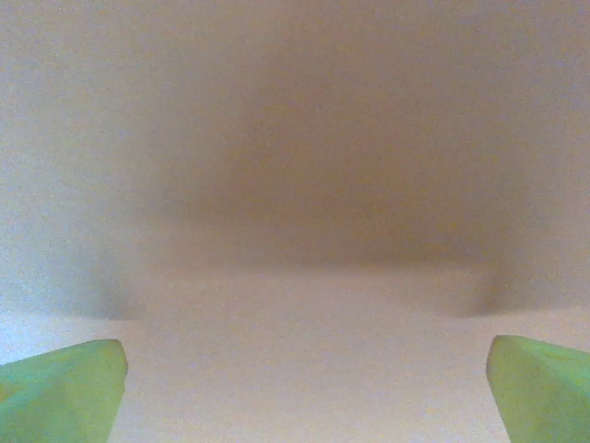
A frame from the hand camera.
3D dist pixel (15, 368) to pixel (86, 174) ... 4 cm.
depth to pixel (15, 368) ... 7 cm.
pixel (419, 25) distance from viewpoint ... 8 cm.
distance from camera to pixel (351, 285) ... 10 cm.
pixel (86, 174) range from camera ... 9 cm.
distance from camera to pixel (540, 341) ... 8 cm.
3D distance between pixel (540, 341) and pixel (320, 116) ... 7 cm.
